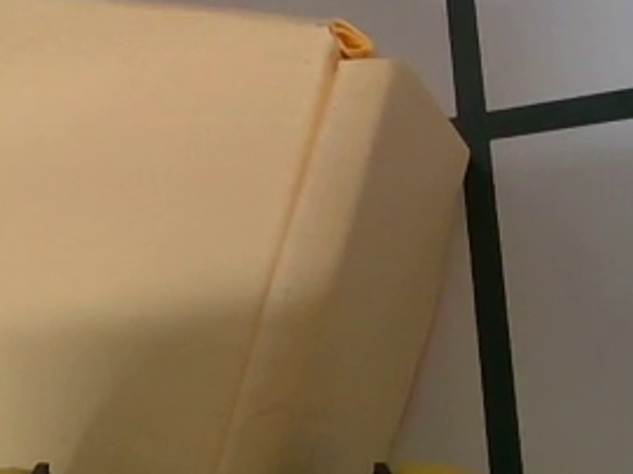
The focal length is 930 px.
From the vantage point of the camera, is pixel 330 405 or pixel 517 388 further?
pixel 517 388

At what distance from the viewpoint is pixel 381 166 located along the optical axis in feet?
0.322

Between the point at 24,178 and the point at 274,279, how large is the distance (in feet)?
0.114

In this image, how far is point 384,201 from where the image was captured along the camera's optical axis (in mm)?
101

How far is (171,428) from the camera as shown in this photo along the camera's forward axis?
0.093 meters

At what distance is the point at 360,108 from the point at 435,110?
17mm

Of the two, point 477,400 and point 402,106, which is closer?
point 402,106

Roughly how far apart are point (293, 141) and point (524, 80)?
1.80 inches

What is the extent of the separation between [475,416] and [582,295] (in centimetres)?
2.0

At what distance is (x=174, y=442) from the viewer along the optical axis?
9.2 cm

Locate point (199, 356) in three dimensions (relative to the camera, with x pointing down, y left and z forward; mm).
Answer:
(12, 12, 93)

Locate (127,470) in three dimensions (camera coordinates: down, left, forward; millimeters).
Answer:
(24, 19, 94)

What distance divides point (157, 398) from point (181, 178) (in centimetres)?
2.3

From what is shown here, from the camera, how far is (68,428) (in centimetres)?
9.7

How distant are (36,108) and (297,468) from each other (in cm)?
5.1

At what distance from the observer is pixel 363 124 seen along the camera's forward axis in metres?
0.095

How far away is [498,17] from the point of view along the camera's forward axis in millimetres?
129

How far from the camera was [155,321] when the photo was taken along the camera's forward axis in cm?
9.6

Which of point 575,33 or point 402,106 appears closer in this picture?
point 402,106

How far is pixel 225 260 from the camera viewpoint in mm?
94

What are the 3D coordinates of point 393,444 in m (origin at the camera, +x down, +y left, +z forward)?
(0.027, -0.010, 0.124)
